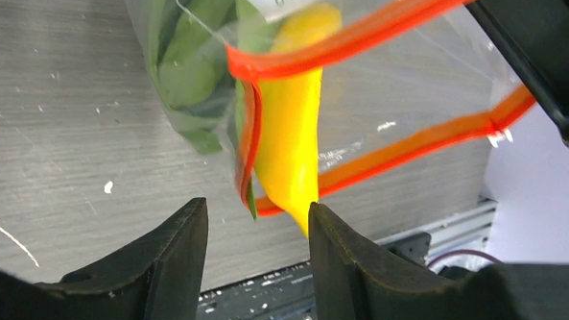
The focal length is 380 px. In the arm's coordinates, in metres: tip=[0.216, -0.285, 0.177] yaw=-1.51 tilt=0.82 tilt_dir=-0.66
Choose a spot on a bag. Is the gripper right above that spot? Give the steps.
Bag: at (384, 34)
Spot straight below the gripper: (130, 133)
Offset right in the picture ≈ 0.037 m
Offset up in the picture ≈ 0.066 m
Picture right, in the arm's axes = (cos(yaw), sin(yaw)) = (cos(-1.51), sin(-1.51)) = (0.061, -0.998)
Picture up, in the arm's axes = (-sin(yaw), cos(yaw)) = (0.998, 0.061)
Move = offset right × picture right + offset up × picture up = 0.037 × (0.061, -0.998) + 0.066 × (0.998, 0.061) = (0.068, -0.033) m
Goal = tip + move = (0.216, -0.285) + (0.068, -0.033) = (0.284, -0.318) m
Distance to move = √(0.068² + (-0.033)²) = 0.076 m
Lined up (within 0.02 m)? 0.076 ≥ 0.02, so no
